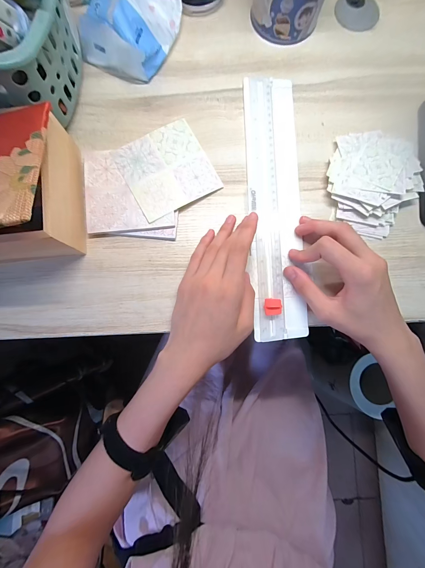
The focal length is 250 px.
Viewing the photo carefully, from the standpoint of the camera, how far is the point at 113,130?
313mm

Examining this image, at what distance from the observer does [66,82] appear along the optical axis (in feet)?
0.91

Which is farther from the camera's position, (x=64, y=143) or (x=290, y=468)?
(x=290, y=468)

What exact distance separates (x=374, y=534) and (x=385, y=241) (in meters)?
1.31

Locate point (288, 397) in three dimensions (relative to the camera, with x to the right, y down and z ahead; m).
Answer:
(0.138, 0.204, 0.454)

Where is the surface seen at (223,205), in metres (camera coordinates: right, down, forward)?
(0.013, -0.093, 0.300)

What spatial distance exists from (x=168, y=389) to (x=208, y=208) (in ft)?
0.67

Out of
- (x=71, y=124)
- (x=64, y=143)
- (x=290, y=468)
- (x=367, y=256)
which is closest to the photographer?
(x=367, y=256)

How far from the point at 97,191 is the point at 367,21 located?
1.380 feet

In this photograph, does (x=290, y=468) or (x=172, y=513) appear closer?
(x=172, y=513)

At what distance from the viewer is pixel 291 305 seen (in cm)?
28.4

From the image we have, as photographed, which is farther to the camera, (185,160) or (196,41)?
(196,41)

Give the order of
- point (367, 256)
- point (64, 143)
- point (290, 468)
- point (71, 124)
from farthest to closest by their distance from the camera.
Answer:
point (290, 468)
point (71, 124)
point (64, 143)
point (367, 256)

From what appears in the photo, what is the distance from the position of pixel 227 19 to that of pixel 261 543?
0.66 meters

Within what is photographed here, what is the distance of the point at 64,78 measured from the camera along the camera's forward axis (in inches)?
10.72

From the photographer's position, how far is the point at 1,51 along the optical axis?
20.9 centimetres

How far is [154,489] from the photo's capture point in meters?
0.36

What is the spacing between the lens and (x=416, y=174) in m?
0.29

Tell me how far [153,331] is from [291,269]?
0.17 m

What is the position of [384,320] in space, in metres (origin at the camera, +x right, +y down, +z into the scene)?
(0.165, 0.035, 0.241)

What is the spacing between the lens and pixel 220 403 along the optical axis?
44.4cm

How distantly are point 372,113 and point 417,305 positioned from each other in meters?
0.25

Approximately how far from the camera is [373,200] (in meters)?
0.28
